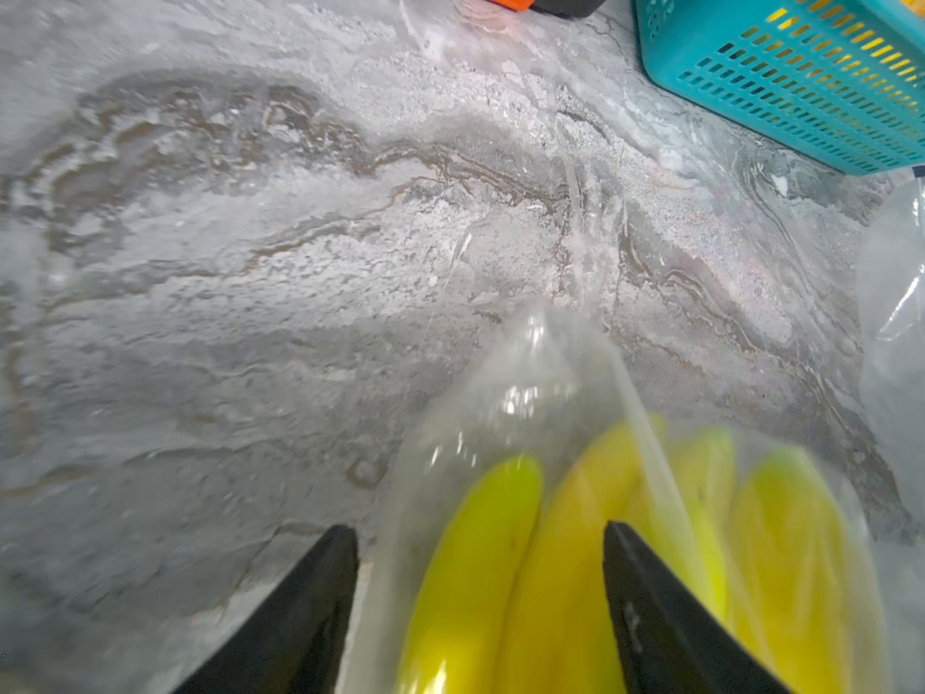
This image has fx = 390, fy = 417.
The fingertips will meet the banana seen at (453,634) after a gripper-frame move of 0.9 centimetres left, 3.9 centimetres down and 0.1 centimetres forward.
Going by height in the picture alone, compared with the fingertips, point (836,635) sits lower.
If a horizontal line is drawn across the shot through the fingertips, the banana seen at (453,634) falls below it.
